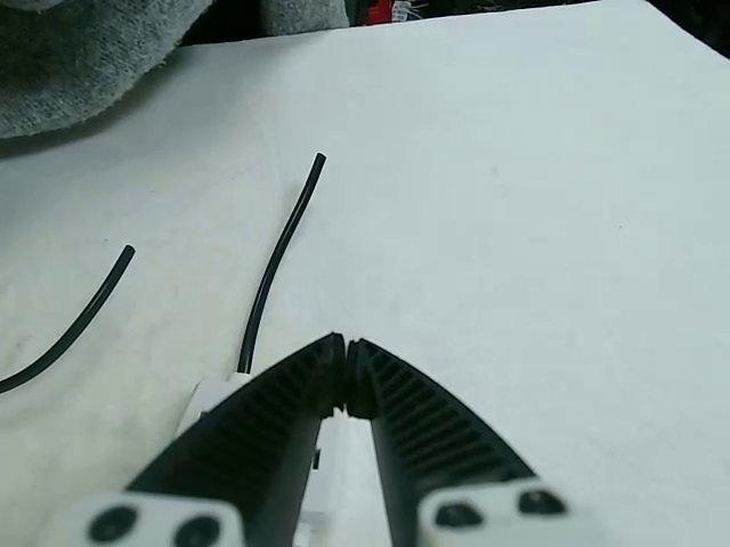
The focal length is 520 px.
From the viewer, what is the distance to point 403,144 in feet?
0.972

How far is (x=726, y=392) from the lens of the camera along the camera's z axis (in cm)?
21.2

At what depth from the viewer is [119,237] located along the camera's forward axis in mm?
250

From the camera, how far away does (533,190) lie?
27.8 cm

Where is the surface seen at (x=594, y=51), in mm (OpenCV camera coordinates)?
(163, -148, 359)

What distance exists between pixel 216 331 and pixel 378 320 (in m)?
0.070

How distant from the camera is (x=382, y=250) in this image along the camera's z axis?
251mm

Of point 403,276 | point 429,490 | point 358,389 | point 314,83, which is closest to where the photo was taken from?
point 429,490

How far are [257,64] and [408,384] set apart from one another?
287mm

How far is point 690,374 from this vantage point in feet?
0.710

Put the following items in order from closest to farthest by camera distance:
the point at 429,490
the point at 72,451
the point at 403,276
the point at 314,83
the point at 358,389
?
the point at 429,490 < the point at 358,389 < the point at 72,451 < the point at 403,276 < the point at 314,83

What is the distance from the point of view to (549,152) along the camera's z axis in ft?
0.973

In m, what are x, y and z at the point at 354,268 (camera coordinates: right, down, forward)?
(-0.002, 0.001, 0.244)

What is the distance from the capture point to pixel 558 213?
26.9 centimetres

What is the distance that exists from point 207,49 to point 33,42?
0.412 feet

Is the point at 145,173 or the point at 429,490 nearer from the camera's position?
the point at 429,490

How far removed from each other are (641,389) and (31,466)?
0.236 metres

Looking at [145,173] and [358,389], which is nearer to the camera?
[358,389]

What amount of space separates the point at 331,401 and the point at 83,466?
121 millimetres

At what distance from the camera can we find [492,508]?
74 millimetres

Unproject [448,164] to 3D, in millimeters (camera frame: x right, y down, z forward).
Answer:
(50, -56, 287)

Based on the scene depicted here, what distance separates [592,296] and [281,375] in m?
0.175

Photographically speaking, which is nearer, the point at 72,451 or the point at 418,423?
the point at 418,423
